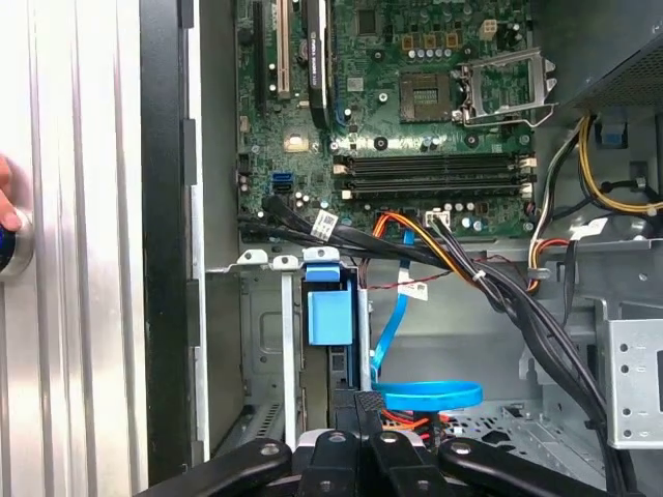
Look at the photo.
the point at (627,448) distance to camera	0.192 m
estimated 3D distance, the point at (222,86) to the point at (626,192)	0.342 m
depth of the point at (222,86)	0.312 m
3D dist the point at (514,278) to the point at (388,226)	0.117 m
the point at (626,192) distance from lens	0.343 m
distance from camera to the point at (514,278)	0.344 m
